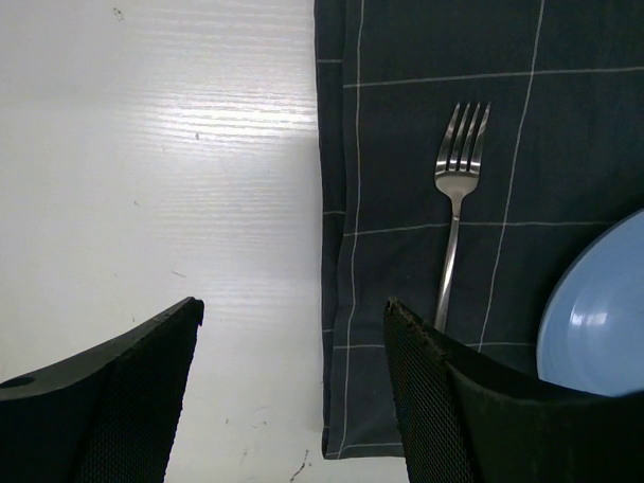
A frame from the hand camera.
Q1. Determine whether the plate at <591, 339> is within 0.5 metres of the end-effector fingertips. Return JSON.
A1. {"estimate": true}

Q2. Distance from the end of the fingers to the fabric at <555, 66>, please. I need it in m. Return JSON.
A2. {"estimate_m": 0.208}

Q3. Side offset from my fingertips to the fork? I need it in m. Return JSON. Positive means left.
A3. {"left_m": -0.098}

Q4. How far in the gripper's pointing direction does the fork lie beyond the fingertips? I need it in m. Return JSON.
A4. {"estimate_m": 0.121}

